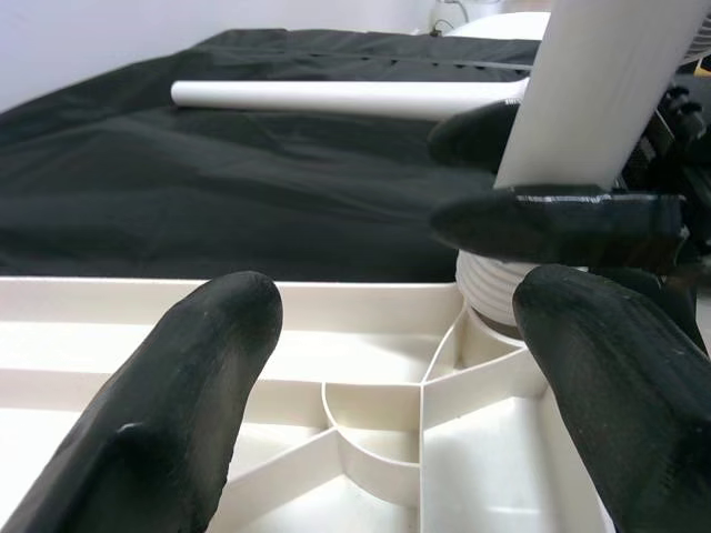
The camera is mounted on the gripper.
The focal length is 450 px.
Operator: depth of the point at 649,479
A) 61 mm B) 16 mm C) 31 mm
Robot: A)
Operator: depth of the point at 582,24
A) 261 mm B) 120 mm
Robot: B)
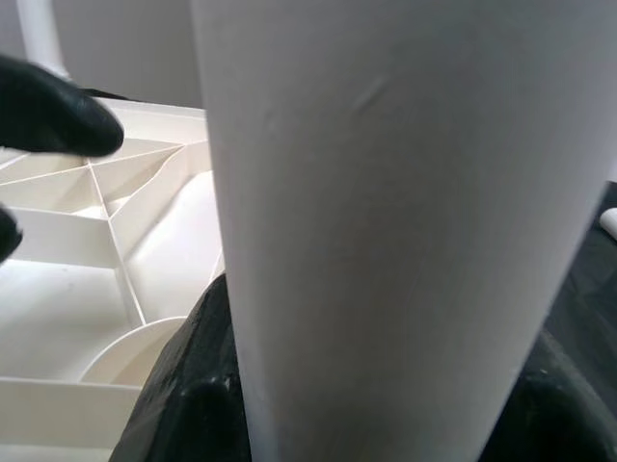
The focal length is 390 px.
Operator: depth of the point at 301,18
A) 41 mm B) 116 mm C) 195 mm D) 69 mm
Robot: A)
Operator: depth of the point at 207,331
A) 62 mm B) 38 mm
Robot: A)
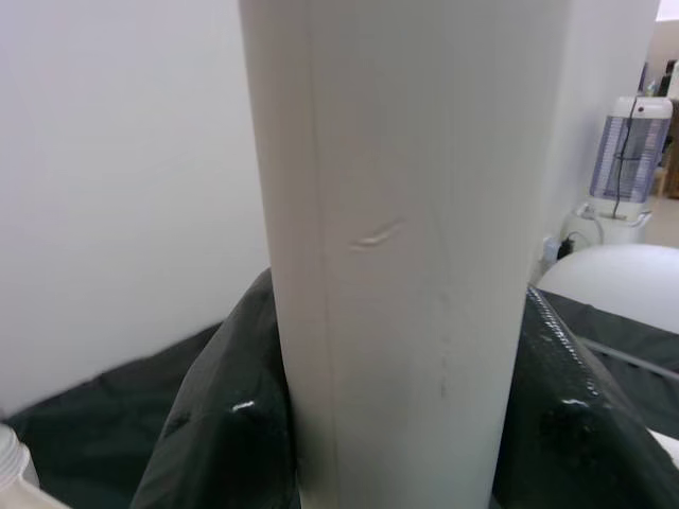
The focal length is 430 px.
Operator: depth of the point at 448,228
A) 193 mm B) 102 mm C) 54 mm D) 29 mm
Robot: C)
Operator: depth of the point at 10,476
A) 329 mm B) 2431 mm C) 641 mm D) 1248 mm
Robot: A)
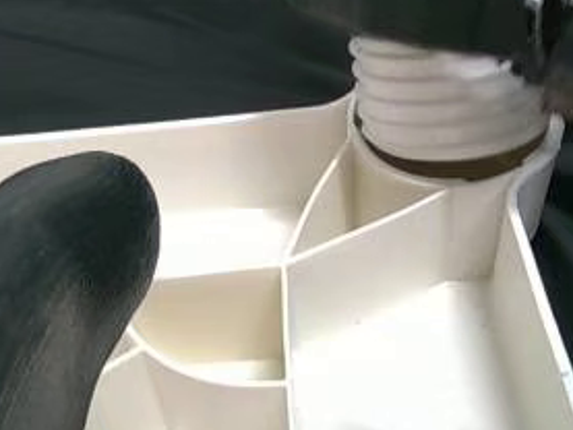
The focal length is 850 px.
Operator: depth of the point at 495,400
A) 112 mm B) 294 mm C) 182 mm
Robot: C)
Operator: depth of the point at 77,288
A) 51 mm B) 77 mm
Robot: B)
